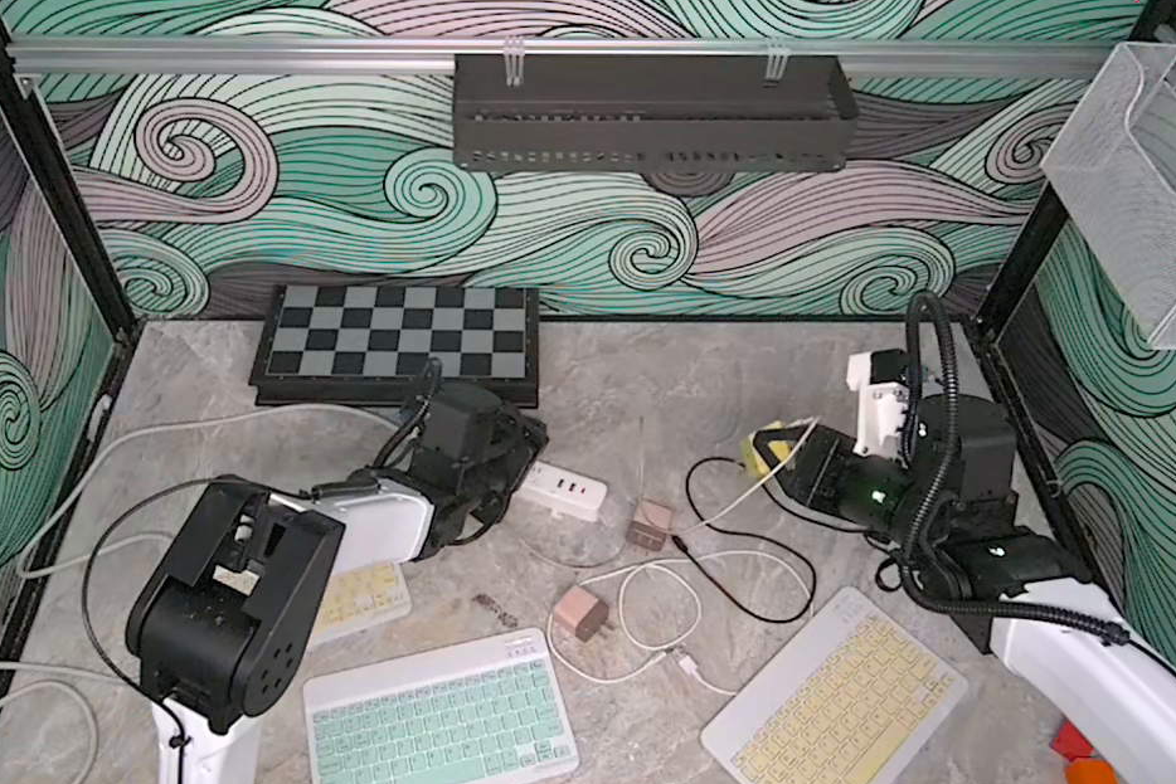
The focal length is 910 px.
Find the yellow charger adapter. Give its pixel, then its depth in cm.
(757, 466), 82.2 cm
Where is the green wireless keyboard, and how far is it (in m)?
(419, 731), 0.880 m
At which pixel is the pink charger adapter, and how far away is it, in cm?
(581, 612), 94.0 cm
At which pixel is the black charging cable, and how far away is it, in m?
(709, 458), 1.086 m
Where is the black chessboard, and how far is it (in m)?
(312, 345), 1.166 m
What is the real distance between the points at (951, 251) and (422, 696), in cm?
88.3
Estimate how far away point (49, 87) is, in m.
1.02
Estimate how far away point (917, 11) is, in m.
0.96
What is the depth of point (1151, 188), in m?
0.81
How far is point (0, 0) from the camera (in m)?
0.94
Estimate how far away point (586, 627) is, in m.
0.94
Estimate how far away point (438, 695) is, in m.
0.91
